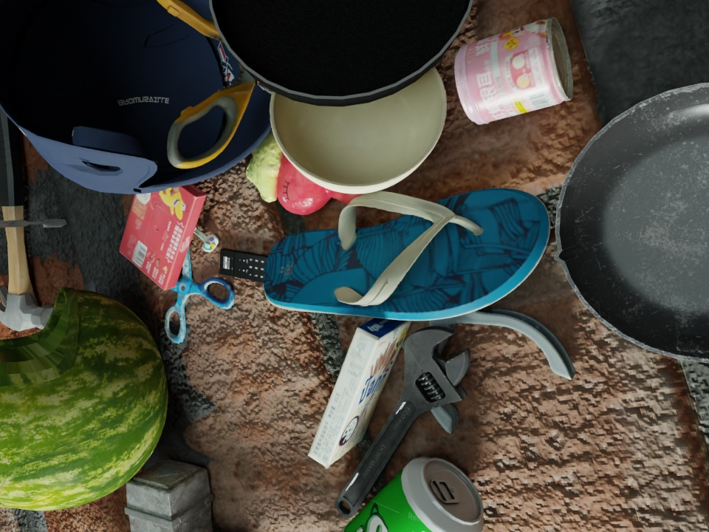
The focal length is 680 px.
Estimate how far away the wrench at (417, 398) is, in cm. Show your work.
Edges: (432, 326), (350, 517)
True size parallel to the image plane ≈ 20.5 cm
Size in the image = sqrt((432 - 350)^2 + (517 - 326)^2) = 208 px
Depth = focal length * true size / size in the image = 680 * 20.5 / 208 = 67.0 cm
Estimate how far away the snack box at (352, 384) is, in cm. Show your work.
Edges: (388, 319), (325, 468)
True size parallel to the image plane ≈ 15.8 cm
Size in the image = sqrt((388 - 325)^2 + (468 - 319)^2) = 162 px
Depth = focal length * true size / size in the image = 680 * 15.8 / 162 = 66.3 cm
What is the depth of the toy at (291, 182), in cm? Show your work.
Edges: (262, 141), (347, 203)
True size parallel to the image plane ≈ 10.6 cm
Size in the image = sqrt((347 - 262)^2 + (203 - 141)^2) = 105 px
Depth = focal length * true size / size in the image = 680 * 10.6 / 105 = 68.6 cm
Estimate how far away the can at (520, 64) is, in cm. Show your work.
Edges: (456, 87), (569, 57)
True size parallel to the image plane ≈ 9.4 cm
Size in the image = sqrt((569 - 456)^2 + (87 - 57)^2) = 117 px
Depth = focal length * true size / size in the image = 680 * 9.4 / 117 = 54.6 cm
